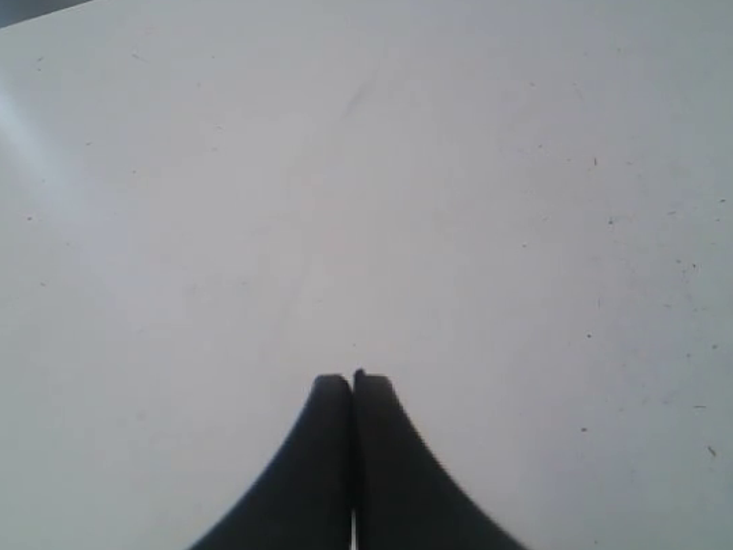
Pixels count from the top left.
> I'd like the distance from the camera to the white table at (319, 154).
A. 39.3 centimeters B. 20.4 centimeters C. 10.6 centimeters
A
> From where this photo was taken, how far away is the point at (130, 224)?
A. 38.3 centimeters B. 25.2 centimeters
A
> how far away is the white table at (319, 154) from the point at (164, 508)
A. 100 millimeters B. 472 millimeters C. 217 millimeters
C
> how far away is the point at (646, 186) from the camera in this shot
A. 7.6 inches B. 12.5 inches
B
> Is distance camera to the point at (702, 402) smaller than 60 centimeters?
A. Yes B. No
A
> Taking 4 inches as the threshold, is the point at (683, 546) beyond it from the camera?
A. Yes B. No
A
